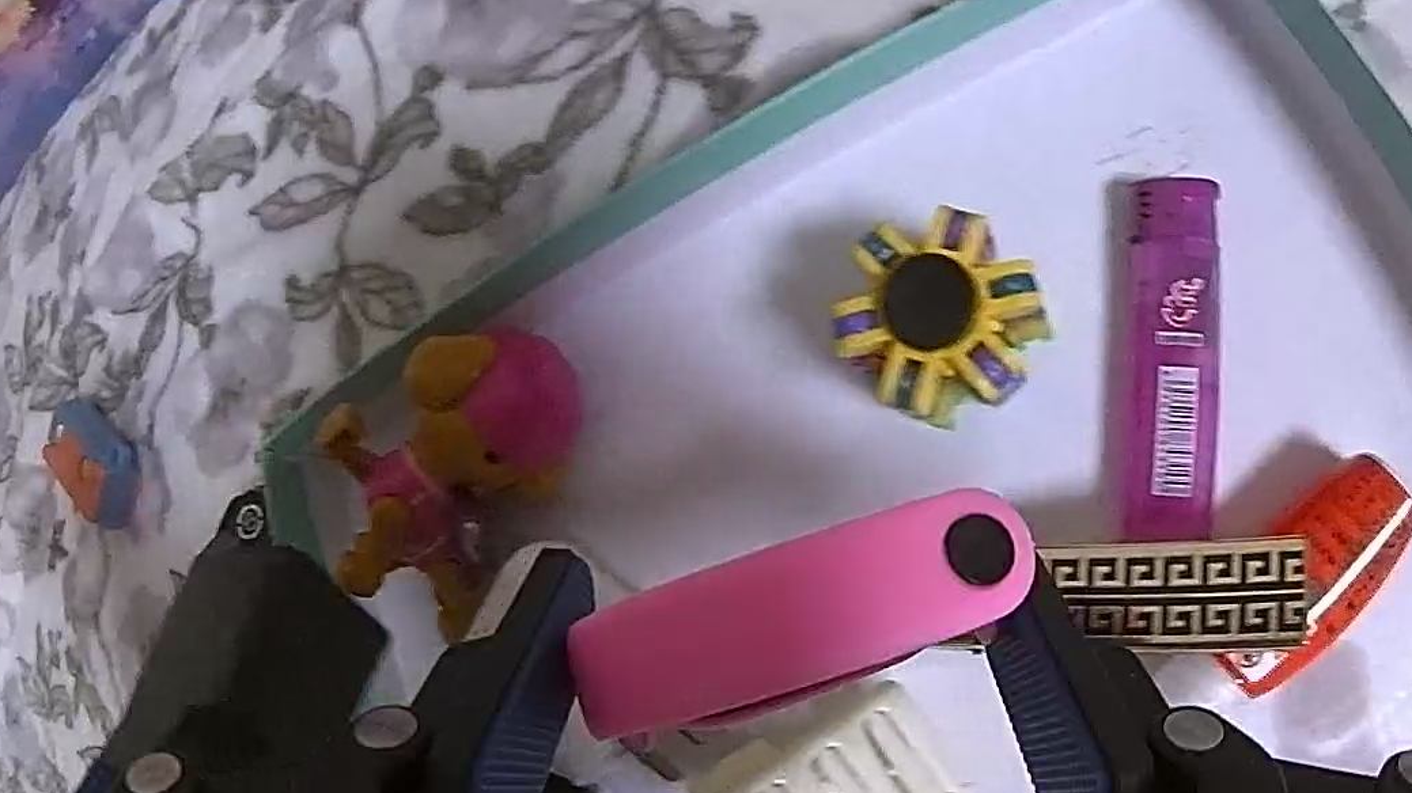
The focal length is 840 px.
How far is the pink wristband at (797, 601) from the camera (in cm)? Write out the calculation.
Physical size: about 1.6 cm
Edges: (779, 545), (826, 686)
Size in the image = sqrt((826 - 779)^2 + (686 - 545)^2) = 149 px
Distance from the camera = focal length * physical size / size in the image = 840 * 1.6 / 149 = 9.0 cm
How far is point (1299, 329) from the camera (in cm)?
16.0
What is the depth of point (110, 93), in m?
0.336
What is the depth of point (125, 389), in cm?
28.1
